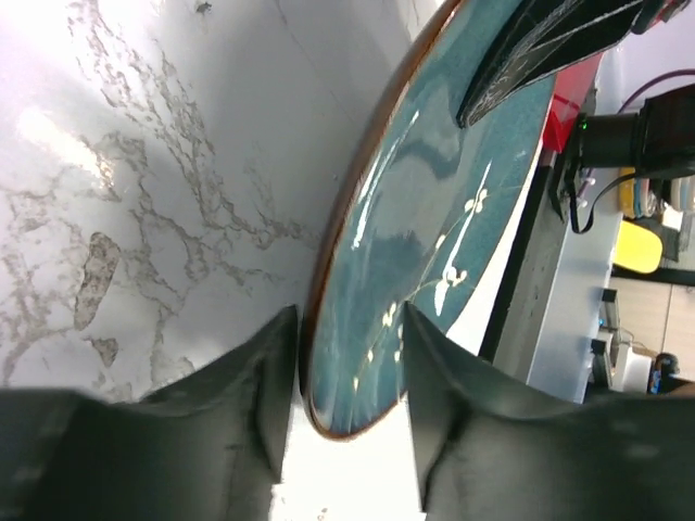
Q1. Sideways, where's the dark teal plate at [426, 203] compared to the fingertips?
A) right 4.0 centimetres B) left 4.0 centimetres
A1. A

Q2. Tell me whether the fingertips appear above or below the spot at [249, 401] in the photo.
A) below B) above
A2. B

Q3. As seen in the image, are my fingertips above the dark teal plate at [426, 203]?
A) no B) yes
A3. A

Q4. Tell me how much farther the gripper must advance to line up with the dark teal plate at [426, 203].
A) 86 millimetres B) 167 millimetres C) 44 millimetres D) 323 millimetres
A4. A

